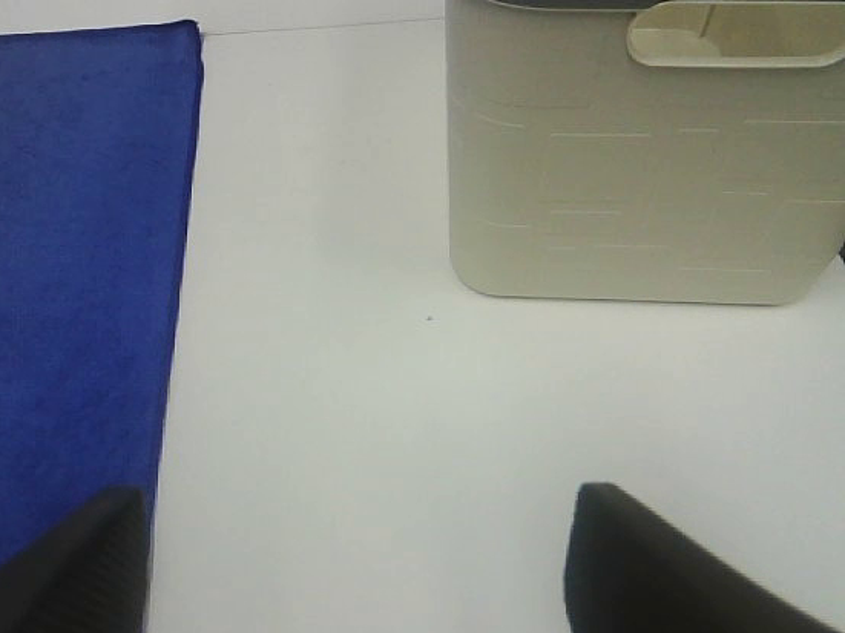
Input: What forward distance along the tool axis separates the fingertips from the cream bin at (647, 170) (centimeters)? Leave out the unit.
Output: 28.4
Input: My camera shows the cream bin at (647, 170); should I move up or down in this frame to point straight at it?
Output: up
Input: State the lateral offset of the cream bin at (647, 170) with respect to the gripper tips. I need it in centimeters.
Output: right: 15.1
